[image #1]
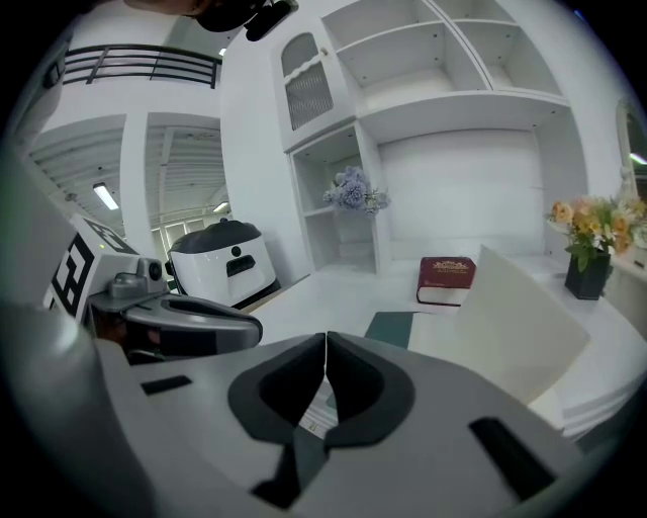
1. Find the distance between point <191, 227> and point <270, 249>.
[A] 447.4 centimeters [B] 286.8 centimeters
A
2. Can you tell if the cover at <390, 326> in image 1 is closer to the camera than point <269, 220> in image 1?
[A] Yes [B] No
A
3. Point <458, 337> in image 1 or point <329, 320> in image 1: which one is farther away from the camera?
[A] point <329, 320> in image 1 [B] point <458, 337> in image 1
A
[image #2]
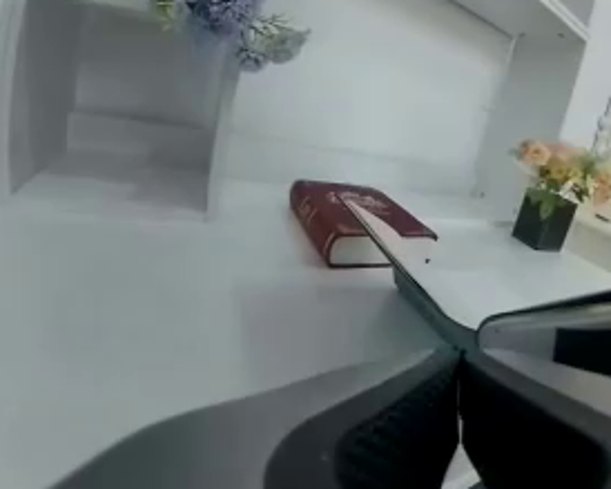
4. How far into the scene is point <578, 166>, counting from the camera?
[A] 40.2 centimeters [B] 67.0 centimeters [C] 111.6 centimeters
A
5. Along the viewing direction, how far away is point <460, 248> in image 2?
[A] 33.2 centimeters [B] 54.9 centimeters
B
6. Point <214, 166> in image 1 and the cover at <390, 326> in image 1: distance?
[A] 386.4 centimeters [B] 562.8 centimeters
A
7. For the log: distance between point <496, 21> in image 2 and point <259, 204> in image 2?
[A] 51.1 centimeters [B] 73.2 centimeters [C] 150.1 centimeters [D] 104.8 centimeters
B
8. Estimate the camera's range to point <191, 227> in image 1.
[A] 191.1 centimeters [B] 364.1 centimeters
B
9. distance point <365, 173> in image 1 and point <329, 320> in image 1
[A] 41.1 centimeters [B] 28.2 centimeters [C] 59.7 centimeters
A
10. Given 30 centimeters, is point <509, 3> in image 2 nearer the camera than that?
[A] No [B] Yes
A
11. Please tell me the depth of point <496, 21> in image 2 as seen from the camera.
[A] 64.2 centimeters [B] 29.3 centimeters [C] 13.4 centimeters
A
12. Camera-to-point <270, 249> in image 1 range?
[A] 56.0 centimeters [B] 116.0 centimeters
B
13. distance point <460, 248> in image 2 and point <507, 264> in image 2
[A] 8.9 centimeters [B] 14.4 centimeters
A
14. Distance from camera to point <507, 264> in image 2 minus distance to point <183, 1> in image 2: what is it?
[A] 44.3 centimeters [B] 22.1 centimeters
B
